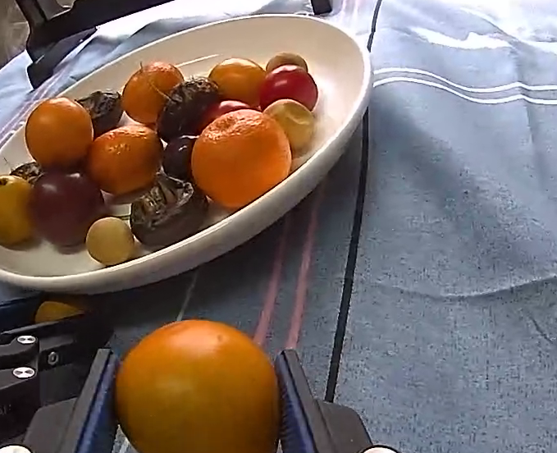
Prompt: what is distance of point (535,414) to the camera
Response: From where the picture was taken, point (535,414) is about 0.131 m away.

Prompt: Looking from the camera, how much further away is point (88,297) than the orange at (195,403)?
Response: The depth of point (88,297) exceeds that of the orange at (195,403) by 0.111 m.

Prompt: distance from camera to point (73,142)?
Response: Point (73,142) appears at a camera distance of 0.243 m.

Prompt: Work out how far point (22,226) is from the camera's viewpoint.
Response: In camera coordinates, point (22,226) has a depth of 0.251 m.

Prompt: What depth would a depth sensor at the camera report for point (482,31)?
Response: The picture puts point (482,31) at a depth of 0.322 m.

